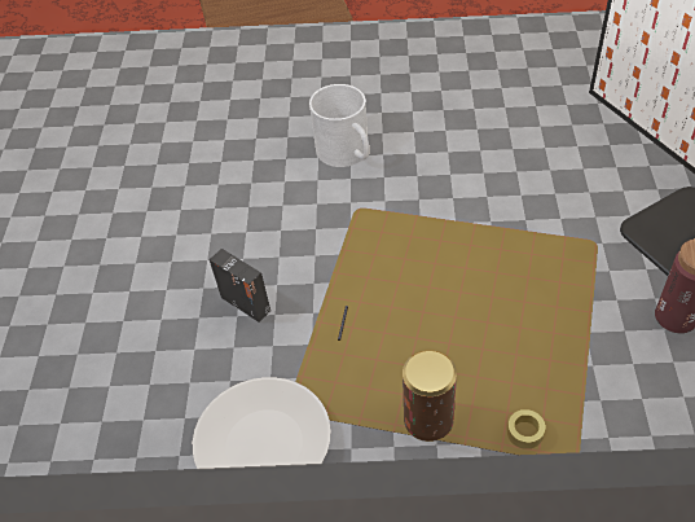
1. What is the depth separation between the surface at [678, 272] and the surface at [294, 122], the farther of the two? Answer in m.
0.43
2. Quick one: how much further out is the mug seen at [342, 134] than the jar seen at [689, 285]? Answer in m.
0.30
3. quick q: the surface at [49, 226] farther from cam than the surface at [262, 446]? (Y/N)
Y
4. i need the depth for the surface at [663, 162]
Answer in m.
1.33
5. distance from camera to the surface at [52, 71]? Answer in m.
1.61
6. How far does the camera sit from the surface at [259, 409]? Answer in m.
1.07
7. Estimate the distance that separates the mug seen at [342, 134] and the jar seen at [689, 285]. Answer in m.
0.59
